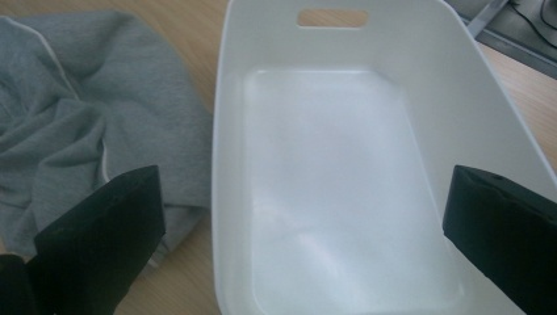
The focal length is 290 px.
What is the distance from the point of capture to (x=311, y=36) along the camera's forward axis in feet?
0.98

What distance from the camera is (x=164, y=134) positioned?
21.9 centimetres

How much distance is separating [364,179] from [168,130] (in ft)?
0.58

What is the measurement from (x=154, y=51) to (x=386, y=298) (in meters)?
0.28

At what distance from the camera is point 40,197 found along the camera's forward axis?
166mm

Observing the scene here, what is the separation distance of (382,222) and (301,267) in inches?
3.25

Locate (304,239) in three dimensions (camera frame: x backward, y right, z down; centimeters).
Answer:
(-23.9, 2.2, 6.9)

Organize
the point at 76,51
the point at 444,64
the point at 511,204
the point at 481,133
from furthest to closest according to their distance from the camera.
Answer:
the point at 444,64 → the point at 481,133 → the point at 76,51 → the point at 511,204

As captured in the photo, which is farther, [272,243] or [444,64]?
[444,64]

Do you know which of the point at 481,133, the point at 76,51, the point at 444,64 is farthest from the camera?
the point at 444,64

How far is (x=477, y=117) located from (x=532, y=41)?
170.9cm

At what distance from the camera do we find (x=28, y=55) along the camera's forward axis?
0.619 ft

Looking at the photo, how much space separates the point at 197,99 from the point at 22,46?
4.62 inches

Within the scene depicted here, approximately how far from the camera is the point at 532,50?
1382 millimetres

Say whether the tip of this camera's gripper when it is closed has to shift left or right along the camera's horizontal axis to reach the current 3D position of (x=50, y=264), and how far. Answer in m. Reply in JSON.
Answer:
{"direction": "left", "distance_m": 0.050}

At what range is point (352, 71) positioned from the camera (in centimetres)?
33.7

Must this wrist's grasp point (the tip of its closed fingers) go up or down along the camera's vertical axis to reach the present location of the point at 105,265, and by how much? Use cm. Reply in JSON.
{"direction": "down", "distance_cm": 1.7}

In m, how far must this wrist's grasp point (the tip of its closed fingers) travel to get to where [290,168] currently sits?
0.16

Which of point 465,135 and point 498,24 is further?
point 498,24

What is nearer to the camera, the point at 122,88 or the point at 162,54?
the point at 122,88

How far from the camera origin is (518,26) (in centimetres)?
146.2

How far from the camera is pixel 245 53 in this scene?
0.982 feet

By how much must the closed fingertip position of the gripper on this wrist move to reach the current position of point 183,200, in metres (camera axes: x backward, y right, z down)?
(-0.088, -0.075, 0.024)

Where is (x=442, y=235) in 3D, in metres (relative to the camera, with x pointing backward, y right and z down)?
(-0.248, 0.143, 0.069)

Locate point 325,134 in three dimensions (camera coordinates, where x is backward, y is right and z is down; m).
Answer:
(-0.291, 0.048, -0.023)

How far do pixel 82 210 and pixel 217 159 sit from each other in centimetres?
9.6

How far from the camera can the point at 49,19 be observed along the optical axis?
0.654 ft
